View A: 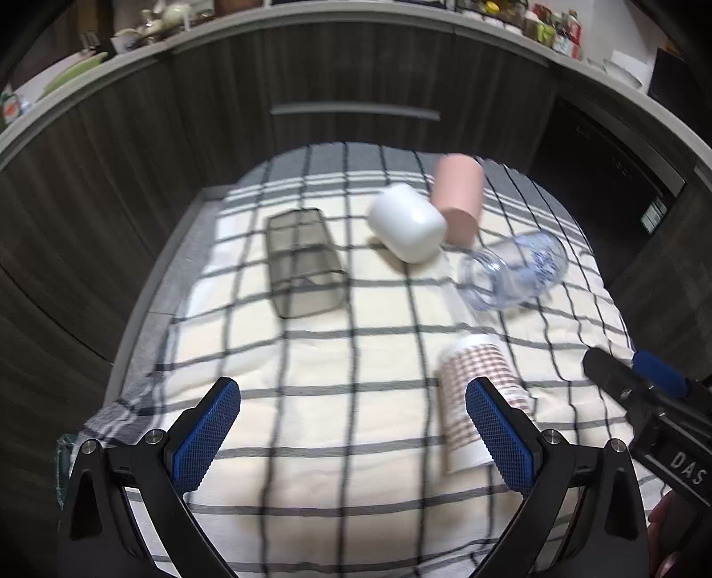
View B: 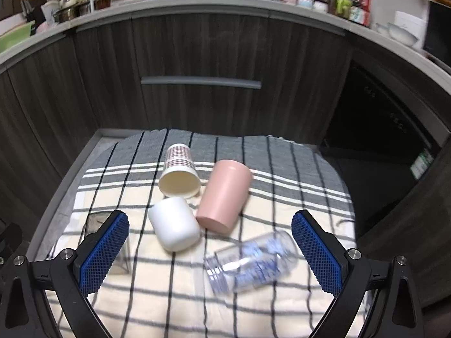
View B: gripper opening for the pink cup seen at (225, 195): 0.071 metres
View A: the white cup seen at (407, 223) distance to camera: 0.250 metres
